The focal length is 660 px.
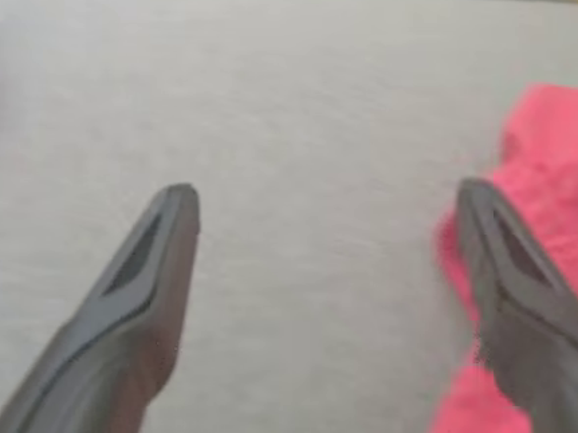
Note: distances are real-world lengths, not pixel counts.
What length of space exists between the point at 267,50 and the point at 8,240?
20.8 cm

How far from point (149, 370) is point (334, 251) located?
20.7cm

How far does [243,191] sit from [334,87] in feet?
0.364

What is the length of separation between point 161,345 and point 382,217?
0.228 meters

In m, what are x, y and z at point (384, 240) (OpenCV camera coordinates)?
(0.043, 0.010, 0.296)

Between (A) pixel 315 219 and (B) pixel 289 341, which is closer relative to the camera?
(B) pixel 289 341

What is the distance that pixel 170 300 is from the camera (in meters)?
0.090

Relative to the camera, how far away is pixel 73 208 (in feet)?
0.938

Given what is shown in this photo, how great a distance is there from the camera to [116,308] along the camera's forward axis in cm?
8.4

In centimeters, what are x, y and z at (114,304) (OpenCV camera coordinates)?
(-2.2, 1.1, 8.5)

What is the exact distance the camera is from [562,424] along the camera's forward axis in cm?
7.2

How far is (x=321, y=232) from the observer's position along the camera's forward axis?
0.966ft

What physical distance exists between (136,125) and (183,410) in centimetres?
15.7

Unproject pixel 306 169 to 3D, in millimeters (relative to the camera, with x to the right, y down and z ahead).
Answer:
(9, -24, 324)

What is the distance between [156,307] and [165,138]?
9.90 inches

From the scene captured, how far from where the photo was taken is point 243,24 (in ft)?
1.432

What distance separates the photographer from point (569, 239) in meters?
0.225

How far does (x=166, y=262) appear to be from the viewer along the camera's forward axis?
0.092m

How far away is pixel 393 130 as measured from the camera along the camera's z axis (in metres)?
0.358
